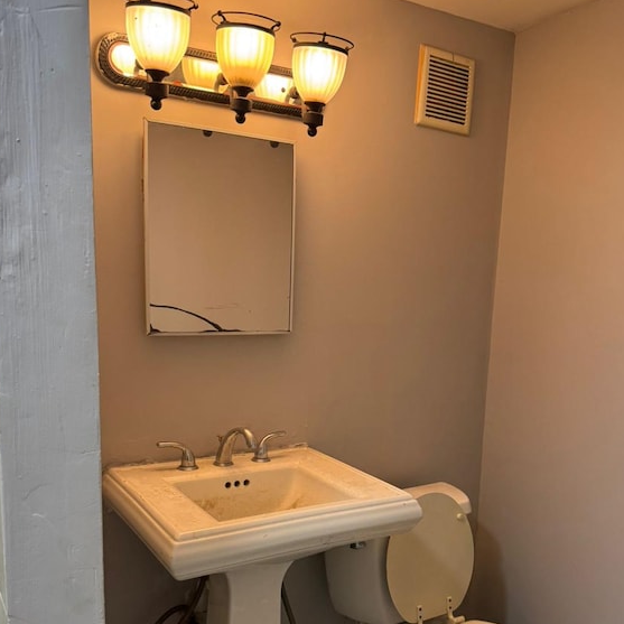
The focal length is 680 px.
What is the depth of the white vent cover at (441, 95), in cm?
215.6
